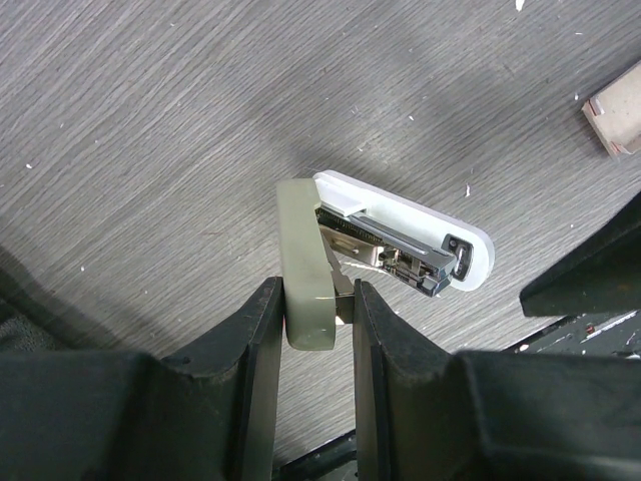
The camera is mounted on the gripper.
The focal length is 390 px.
<question>Am I right that pixel [119, 293] is closer to the camera than pixel [186, 105], or not? Format: JSON</question>
<answer>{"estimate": false}</answer>
<question>I want the one farther from the camera, pixel [155, 351] or pixel [39, 78]. Format: JSON</question>
<answer>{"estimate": "pixel [155, 351]"}</answer>
<question>Camera-to-pixel [259, 202] range? Answer in centimetres. Format: JSON</question>
<answer>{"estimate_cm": 25.0}</answer>
